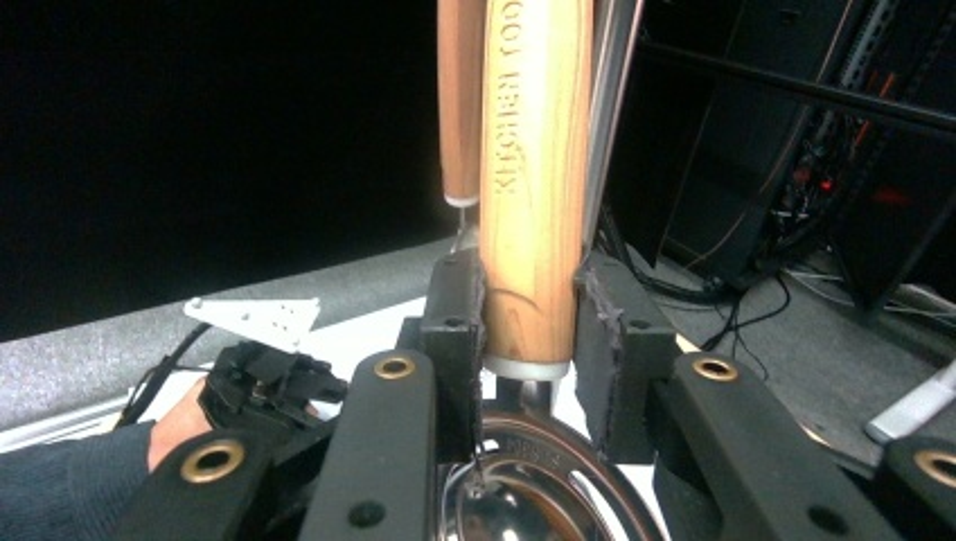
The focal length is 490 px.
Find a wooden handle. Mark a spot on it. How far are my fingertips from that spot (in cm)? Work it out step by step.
Where the fingertips would meet: at (515, 298), depth ≈ 11.2 cm
Wooden handle: at (540, 30), depth ≈ 9.1 cm
Ahead = object depth - fingertip depth = 9.1 - 11.2 = -2.1 cm
Right of the fingertips ≈ 0.3 cm
Down from the fingertips ≈ -5.1 cm
Straight-line distance = sqrt(ahead^2 + right^2 + down^2) = sqrt((-2.1)^2 + 0.3^2 + (-5.1)^2) = 5.5 cm
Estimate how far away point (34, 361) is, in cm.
129.9
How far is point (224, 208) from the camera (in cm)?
130.6
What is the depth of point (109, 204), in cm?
115.9
